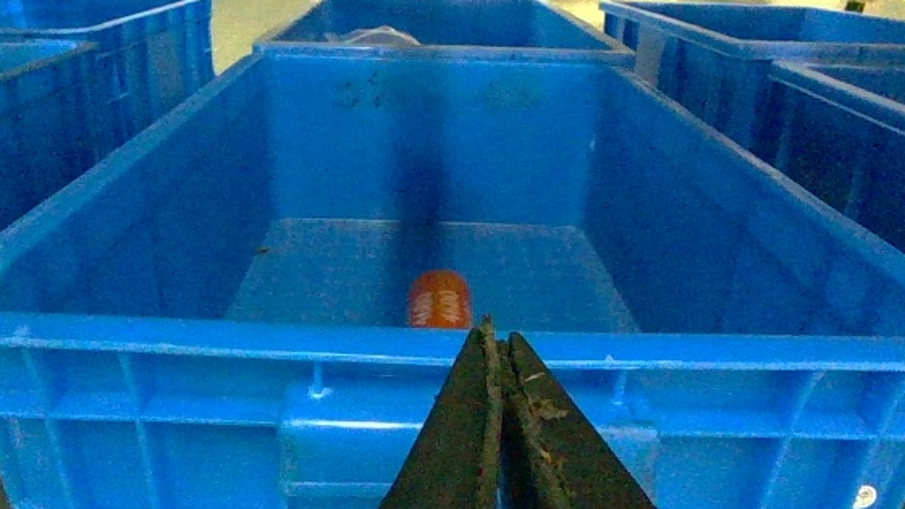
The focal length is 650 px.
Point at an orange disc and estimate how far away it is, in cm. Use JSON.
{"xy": [438, 299], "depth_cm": 44.1}
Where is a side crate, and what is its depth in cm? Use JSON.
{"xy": [707, 54], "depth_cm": 65.9}
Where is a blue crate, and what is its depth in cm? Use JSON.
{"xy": [175, 349], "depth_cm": 17.0}
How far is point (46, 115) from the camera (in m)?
0.513
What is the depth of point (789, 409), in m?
0.183
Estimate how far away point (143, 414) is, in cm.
18.3
